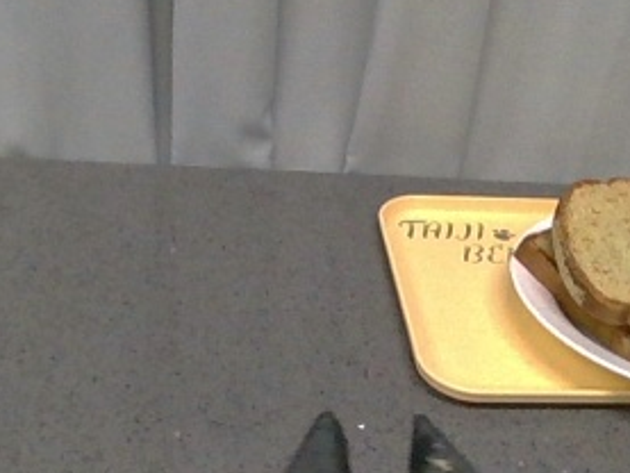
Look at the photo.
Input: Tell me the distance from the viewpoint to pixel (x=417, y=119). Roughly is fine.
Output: Close to 73 cm.
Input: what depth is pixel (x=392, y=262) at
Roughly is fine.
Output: About 63 cm.
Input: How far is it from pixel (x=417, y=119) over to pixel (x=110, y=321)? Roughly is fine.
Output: 30 cm
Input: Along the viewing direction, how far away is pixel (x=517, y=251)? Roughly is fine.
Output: 59 cm, roughly.
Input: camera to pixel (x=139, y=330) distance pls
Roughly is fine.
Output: I'd say 56 cm.
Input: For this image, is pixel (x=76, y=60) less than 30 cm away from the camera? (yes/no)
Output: no
